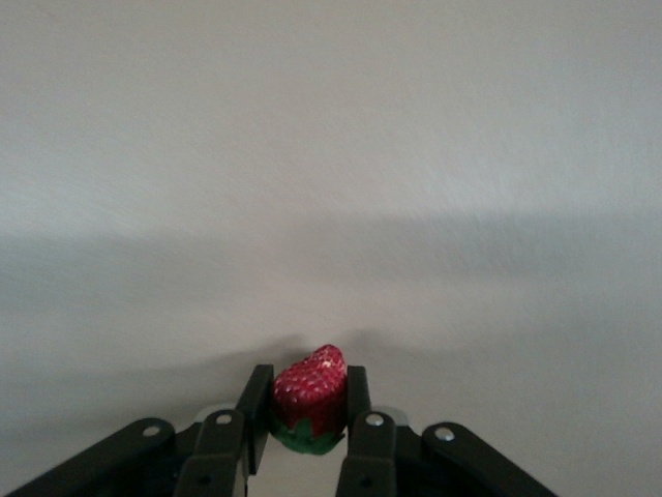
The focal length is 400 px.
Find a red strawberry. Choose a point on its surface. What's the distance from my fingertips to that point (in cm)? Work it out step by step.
Where the fingertips would meet: at (309, 404), depth ≈ 16.4 cm
Red strawberry: at (308, 392), depth ≈ 13.4 cm
Forward = object depth − fingertip depth = 13.4 − 16.4 = -3.0 cm
Right of the fingertips ≈ 0.2 cm
Down from the fingertips ≈ -1.5 cm
Straight-line distance = √(forward² + right² + down²) = √((-3.0)² + 0.2² + (-1.5)²) = 3.4 cm
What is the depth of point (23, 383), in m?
0.167
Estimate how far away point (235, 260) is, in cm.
17.3
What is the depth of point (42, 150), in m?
0.163
